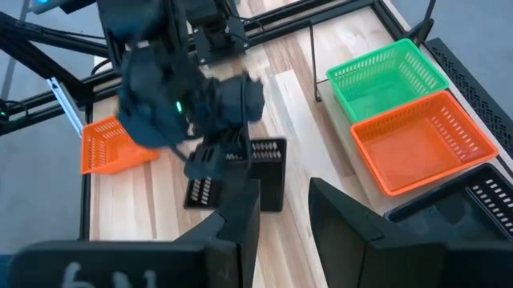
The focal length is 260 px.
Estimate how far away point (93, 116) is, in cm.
64.4
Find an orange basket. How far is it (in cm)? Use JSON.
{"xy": [106, 134], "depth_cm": 59.7}
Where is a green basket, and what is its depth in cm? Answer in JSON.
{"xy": [390, 76], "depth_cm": 47.6}
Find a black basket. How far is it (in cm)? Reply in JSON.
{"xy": [207, 193], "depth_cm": 47.8}
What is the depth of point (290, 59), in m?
0.591
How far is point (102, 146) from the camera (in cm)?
59.1
